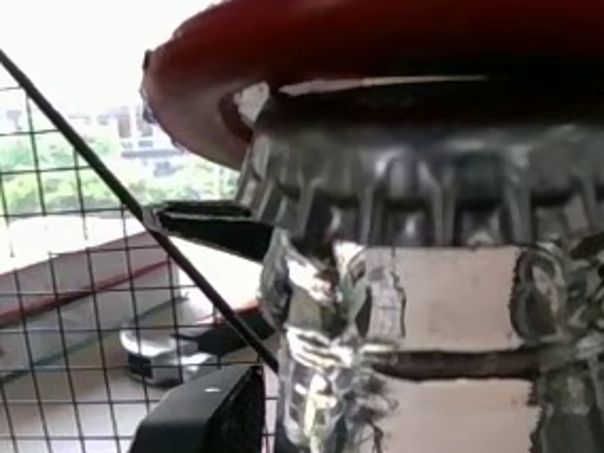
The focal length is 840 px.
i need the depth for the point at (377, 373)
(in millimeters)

Looks like 69 millimeters.

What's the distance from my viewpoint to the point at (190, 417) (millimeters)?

76 millimeters from the camera.

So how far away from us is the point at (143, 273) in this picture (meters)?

The point at (143, 273) sits about 0.602 meters away.

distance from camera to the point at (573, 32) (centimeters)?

Estimated at 5.2 centimeters.

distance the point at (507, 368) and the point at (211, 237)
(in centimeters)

~5.3 centimeters

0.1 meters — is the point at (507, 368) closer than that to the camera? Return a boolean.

true

